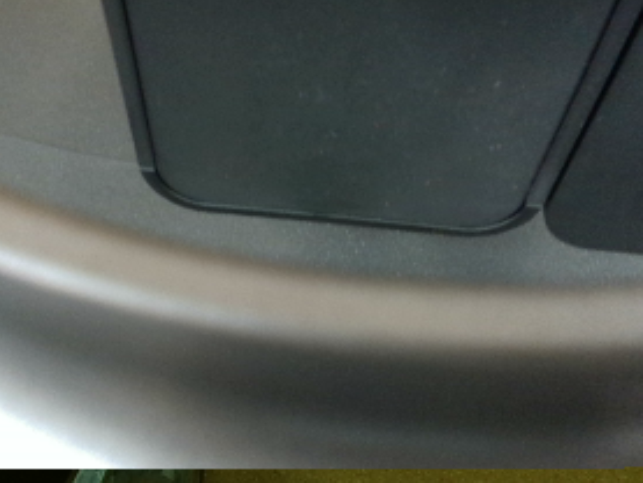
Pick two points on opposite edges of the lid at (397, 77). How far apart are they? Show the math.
True size ≈ 10.8 cm
Opposite edges: (140, 77), (579, 77)
Size in the image = 579 - 140 = 439 px
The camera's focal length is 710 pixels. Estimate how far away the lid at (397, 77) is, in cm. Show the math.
Depth = focal length · true size / size in the image = 710 · 10.8 / 439 = 17.5 cm
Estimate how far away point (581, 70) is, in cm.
16.8
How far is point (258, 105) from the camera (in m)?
0.188
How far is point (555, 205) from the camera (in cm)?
20.8
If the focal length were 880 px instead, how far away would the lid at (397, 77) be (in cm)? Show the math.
Depth = focal length · true size / size in the image = 880 · 10.8 / 439 = 21.6 cm
